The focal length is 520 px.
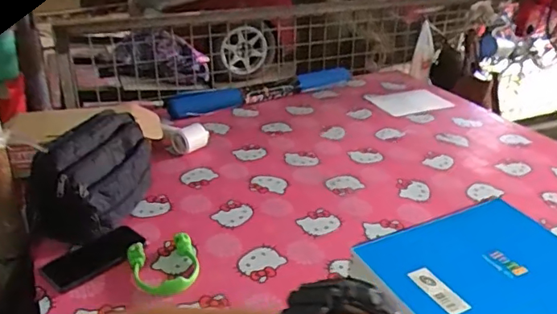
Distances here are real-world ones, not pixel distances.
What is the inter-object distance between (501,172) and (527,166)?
0.271 feet

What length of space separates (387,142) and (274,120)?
1.024ft

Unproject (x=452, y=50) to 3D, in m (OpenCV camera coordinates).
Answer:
(0.611, -0.374, 1.814)

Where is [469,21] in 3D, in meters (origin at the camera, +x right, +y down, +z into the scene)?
(0.694, -0.492, 1.877)

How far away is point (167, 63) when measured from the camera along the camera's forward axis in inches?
66.80

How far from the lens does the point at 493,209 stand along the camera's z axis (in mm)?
686

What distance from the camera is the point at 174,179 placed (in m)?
1.101

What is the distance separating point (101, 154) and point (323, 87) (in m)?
0.825

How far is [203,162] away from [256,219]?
0.778 ft

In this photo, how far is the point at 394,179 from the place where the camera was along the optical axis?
3.646 ft

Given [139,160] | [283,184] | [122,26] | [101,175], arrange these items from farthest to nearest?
[122,26] → [283,184] → [139,160] → [101,175]

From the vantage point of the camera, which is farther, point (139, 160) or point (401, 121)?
point (401, 121)

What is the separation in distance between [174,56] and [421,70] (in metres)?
0.844

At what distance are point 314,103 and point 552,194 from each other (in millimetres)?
665

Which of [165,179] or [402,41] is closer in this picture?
[165,179]

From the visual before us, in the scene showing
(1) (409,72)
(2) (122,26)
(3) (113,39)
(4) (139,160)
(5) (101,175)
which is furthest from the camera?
(1) (409,72)

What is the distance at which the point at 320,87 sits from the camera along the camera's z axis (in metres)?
1.562

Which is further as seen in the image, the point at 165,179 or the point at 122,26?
the point at 122,26

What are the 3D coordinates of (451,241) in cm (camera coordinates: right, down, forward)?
(22.6, 10.9, 67.3)

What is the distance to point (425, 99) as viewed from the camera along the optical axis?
4.915ft

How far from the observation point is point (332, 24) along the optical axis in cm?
164.4

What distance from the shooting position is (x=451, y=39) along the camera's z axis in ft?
6.020

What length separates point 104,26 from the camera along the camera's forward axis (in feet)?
4.654
